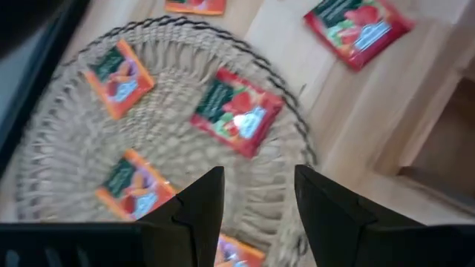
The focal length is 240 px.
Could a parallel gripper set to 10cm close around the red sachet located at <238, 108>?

Yes.

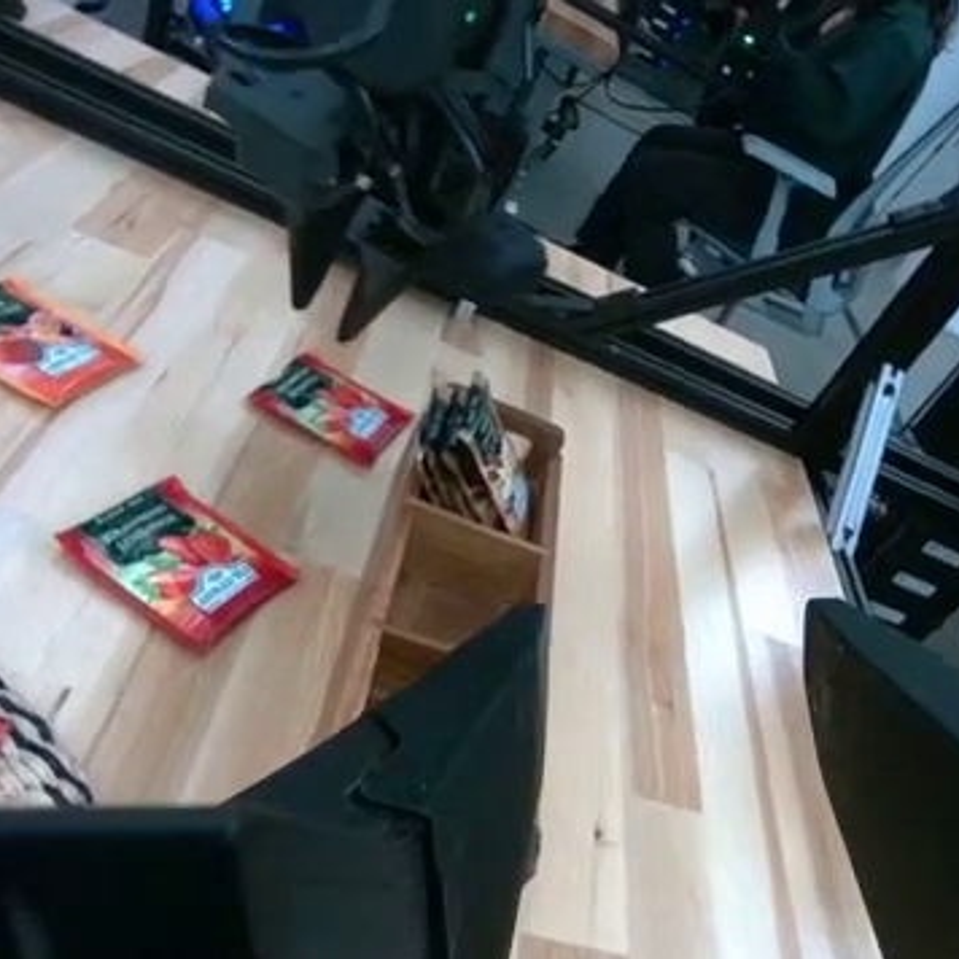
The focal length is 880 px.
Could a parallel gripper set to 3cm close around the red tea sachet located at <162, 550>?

No.

